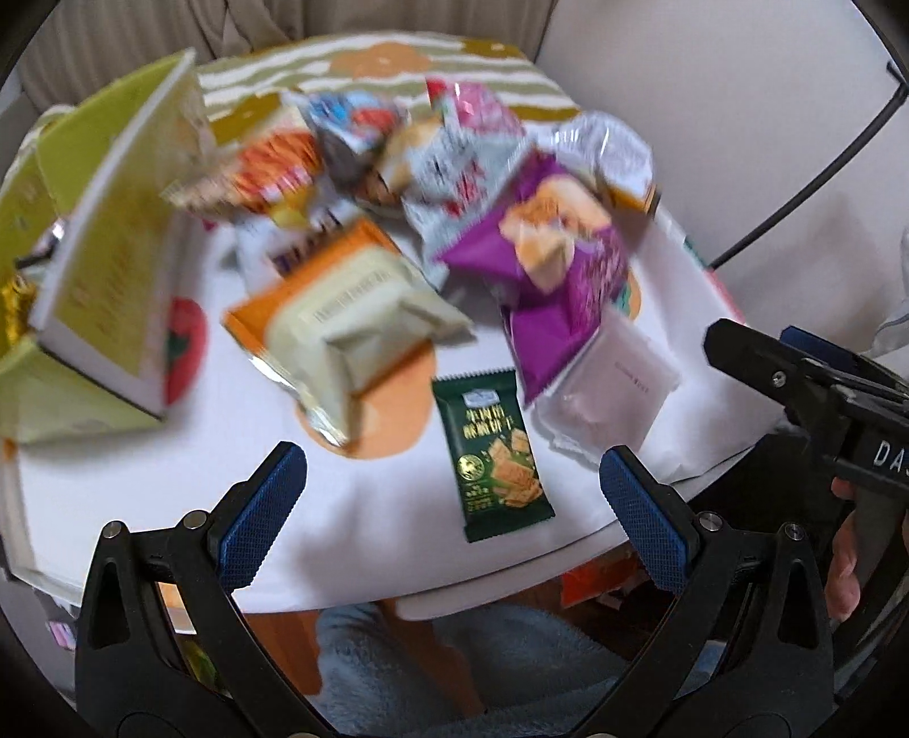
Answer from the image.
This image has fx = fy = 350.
The purple bag seen at (559, 266) stays put; if you carried the orange-and-cream bag seen at (347, 323) there, would you move it right or left across the image? right
Tell me the move, in the camera's own directions (left/right, up/down, forward/back), that brings the pale pink pouch seen at (611, 391) to where the orange-and-cream bag seen at (347, 323) is. left: 137 millimeters, then up: 35 millimeters, then back: 28 millimeters
To get the pale pink pouch seen at (611, 391) onto the purple bag seen at (559, 266), is the required image direction down or up? up
Is the dark green cracker packet seen at (492, 453) narrow enough to grasp if the fingers open to 25 millimeters? Write 1 for yes and 0 for no. 0
